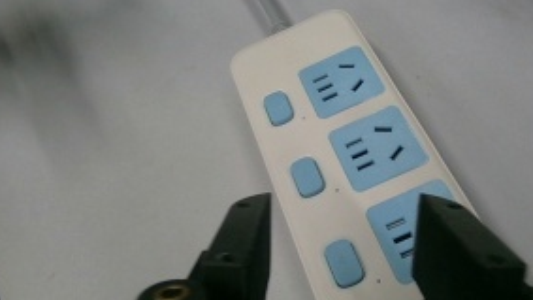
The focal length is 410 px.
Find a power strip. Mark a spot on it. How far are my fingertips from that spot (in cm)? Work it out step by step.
Where the fingertips would meet: pixel (334, 218), depth ≈ 11.2 cm
Power strip: pixel (355, 161), depth ≈ 17.9 cm
Ahead = object depth - fingertip depth = 17.9 - 11.2 = 6.7 cm
Right of the fingertips ≈ 1.4 cm
Down from the fingertips ≈ -2.1 cm
Straight-line distance = √(ahead² + right² + down²) = √(6.7² + 1.4² + (-2.1)²) = 7.2 cm
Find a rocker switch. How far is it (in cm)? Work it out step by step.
Position in the image: (341, 261)
Edge pixels: (333, 242), (354, 284)
Span in the image = √((354 - 333)² + (284 - 242)²) = 47 px
Physical span ≈ 1.9 cm
Depth = focal length × physical span / span in the image = 410 × 1.9 / 47 = 16.6 cm
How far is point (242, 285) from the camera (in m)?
0.073
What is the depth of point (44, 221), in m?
0.244
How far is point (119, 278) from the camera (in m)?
0.216
